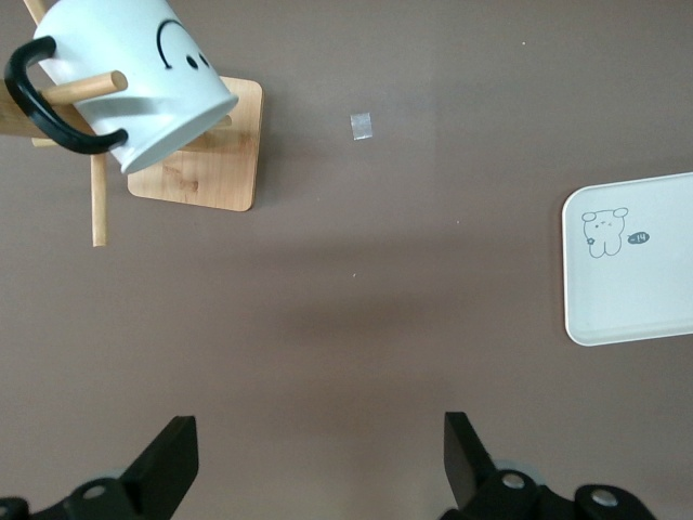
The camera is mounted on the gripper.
What is the distance between the spot at pixel 178,282 and the spot at pixel 140,447, measured point to point in m? Answer in JSON. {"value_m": 0.265}
How long would a straight line from the spot at pixel 524,236 to the spot at pixel 564,436 be in m? Answer in JSON. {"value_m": 0.305}
The spot at pixel 524,332 and the spot at pixel 273,413: distance in m? Answer in JSON. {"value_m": 0.373}
how far away is the spot at pixel 273,413 from the camera in this shot
(Unit: m) Answer in JSON. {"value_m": 0.606}
Checking: how far is the spot at pixel 178,282 from my camera right now in m? Answer in JSON. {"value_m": 0.567}
From the camera, how far is the spot at pixel 140,447 in m? Answer in JSON. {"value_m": 0.618}
